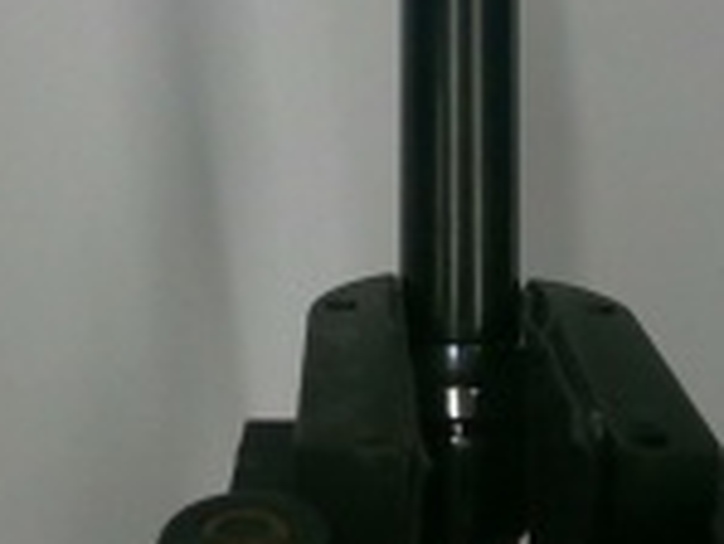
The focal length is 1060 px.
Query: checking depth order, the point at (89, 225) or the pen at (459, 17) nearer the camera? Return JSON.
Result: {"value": "pen at (459, 17)"}
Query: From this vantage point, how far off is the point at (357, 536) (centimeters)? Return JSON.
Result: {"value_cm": 7.2}
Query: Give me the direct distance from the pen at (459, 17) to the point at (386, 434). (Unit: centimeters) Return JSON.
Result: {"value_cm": 3.3}
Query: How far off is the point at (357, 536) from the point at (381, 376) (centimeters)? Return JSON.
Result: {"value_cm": 1.4}
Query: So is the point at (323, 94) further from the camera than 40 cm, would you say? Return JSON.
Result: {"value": false}
